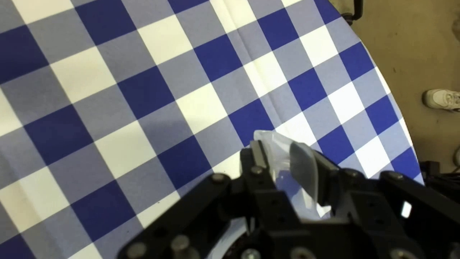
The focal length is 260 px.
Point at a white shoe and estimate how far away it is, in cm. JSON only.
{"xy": [444, 99], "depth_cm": 148.5}
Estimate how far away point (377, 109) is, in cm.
36.4
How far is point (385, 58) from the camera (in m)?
1.450
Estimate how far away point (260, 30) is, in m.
0.320
